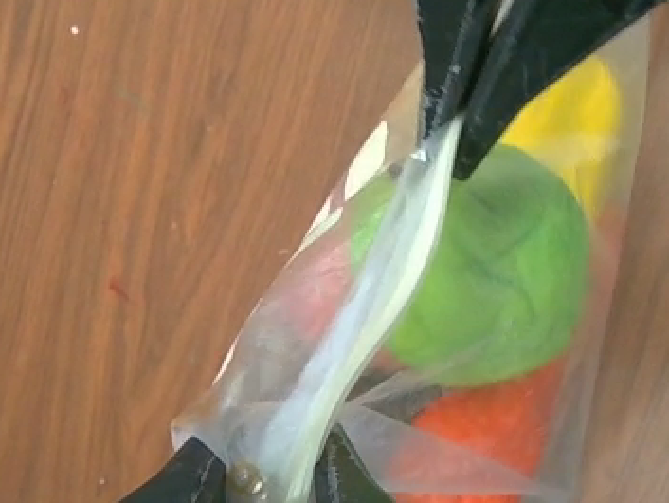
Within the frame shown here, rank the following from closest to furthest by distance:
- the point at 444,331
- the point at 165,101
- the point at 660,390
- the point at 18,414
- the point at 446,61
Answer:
the point at 446,61 < the point at 444,331 < the point at 660,390 < the point at 165,101 < the point at 18,414

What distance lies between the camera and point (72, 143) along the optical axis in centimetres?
50.9

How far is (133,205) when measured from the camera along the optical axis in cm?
49.0

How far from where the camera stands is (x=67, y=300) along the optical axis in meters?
0.51

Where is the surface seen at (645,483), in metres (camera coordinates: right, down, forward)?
(0.159, 0.119, 0.372)

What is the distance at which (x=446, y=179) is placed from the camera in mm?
156

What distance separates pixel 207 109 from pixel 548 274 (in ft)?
1.05

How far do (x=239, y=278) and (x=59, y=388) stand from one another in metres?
0.17

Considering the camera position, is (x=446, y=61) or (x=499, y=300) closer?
(x=446, y=61)

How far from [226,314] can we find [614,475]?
0.797 ft

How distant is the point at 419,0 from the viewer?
0.424 feet

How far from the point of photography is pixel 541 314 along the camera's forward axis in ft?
0.65

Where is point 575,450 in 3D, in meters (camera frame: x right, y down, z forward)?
(0.127, 0.105, 0.383)

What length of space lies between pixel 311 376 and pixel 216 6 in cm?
38.9

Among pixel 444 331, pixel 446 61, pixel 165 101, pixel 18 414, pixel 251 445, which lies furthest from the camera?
pixel 18 414

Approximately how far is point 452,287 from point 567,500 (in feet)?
0.84

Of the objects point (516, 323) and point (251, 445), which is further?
point (516, 323)

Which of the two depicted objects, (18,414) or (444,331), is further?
(18,414)

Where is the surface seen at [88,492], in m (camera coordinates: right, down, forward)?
(-0.174, 0.170, 0.504)

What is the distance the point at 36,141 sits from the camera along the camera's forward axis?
522 mm

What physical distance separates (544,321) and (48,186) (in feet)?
1.36

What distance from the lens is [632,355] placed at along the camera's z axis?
1.231 feet

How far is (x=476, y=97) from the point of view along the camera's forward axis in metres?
0.15
